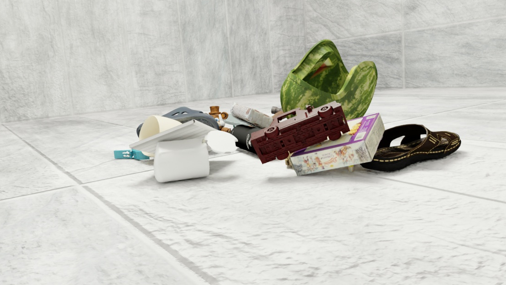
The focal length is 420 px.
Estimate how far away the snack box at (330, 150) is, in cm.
79.6
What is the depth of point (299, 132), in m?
0.74
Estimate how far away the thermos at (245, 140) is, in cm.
100.8
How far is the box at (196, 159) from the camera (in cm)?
81.2
